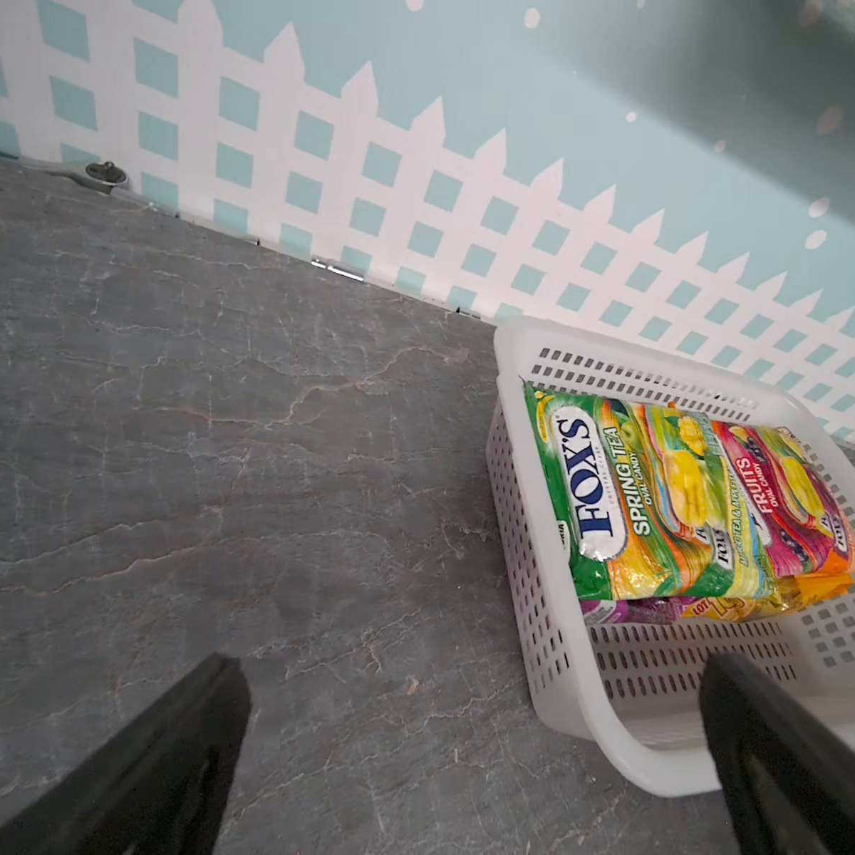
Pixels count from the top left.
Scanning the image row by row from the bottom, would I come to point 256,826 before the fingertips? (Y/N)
Y

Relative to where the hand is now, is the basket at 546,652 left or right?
right

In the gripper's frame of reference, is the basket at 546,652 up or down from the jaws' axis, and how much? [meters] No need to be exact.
0.14 down

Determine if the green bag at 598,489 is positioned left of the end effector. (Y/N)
N

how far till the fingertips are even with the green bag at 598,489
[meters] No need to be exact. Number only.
0.17

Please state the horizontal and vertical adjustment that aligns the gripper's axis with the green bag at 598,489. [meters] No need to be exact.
0.08 to the right, 0.08 down

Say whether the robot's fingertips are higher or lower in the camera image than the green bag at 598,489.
lower

